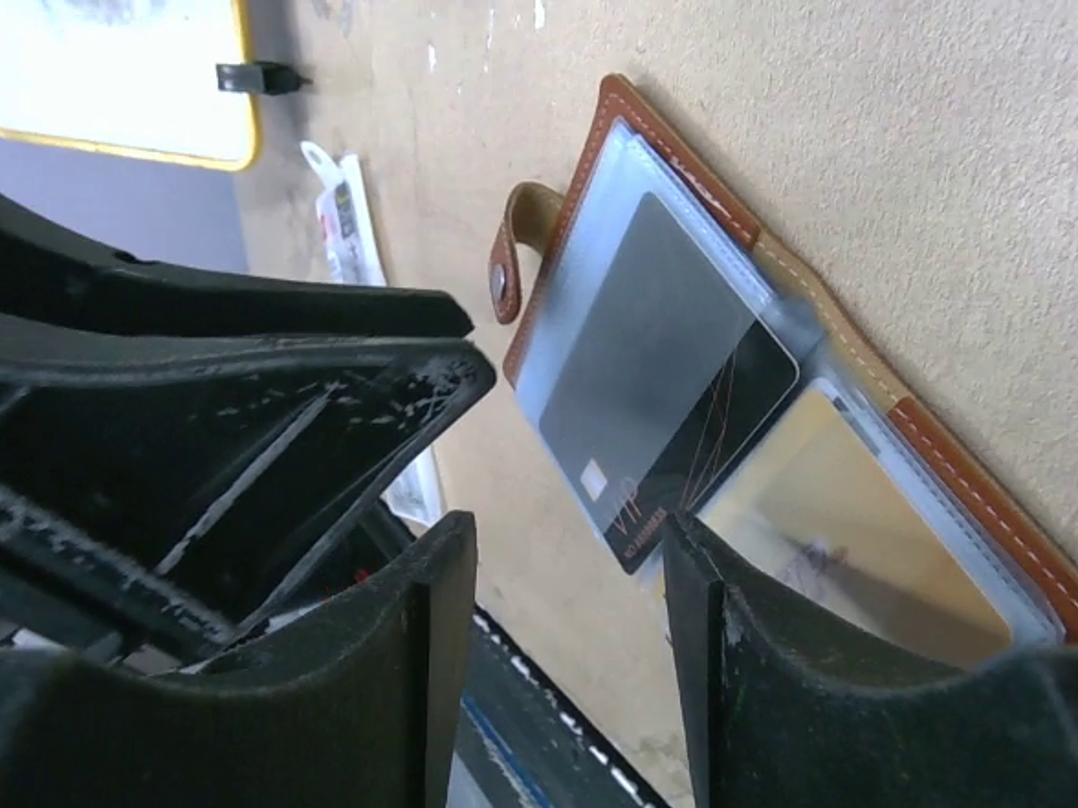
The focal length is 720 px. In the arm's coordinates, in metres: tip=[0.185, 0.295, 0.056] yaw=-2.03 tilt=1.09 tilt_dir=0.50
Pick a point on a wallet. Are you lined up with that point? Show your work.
Wallet: at (686, 367)
Spot straight below the gripper: (692, 490)
Gap right in the image: about -0.002 m
Gap up in the image: about 0.029 m
Image right, in the arm's axes = (cos(yaw), sin(yaw)) = (cos(-2.03), sin(-2.03)) = (-0.443, -0.896)
Image up, in the arm's axes = (-sin(yaw), cos(yaw)) = (0.896, -0.443)
Move = gap right * image right + gap up * image up = -0.002 * (-0.443, -0.896) + 0.029 * (0.896, -0.443) = (0.027, -0.011) m
Goal = tip + move = (0.185, 0.295) + (0.027, -0.011) = (0.212, 0.284) m
Distance to move = sqrt(0.027^2 + (-0.011)^2) = 0.029 m
Lined up (within 0.02 m)? 0.029 >= 0.02, so no
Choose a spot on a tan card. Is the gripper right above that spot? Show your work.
Tan card: at (809, 508)
Spot straight below the gripper: (692, 490)
Gap right in the image: about 0.030 m
Gap up in the image: about 0.006 m (measured parallel to the ground, though from here the point appears below the landing spot)
Image right, in the arm's axes = (cos(yaw), sin(yaw)) = (cos(-2.03), sin(-2.03)) = (-0.443, -0.896)
Image up, in the arm's axes = (-sin(yaw), cos(yaw)) = (0.896, -0.443)
Move = gap right * image right + gap up * image up = 0.030 * (-0.443, -0.896) + 0.006 * (0.896, -0.443) = (-0.008, -0.030) m
Goal = tip + move = (0.185, 0.295) + (-0.008, -0.030) = (0.177, 0.265) m
Distance to move = sqrt((-0.008)^2 + (-0.030)^2) = 0.031 m
Lined up (within 0.02 m)? 0.031 >= 0.02, so no
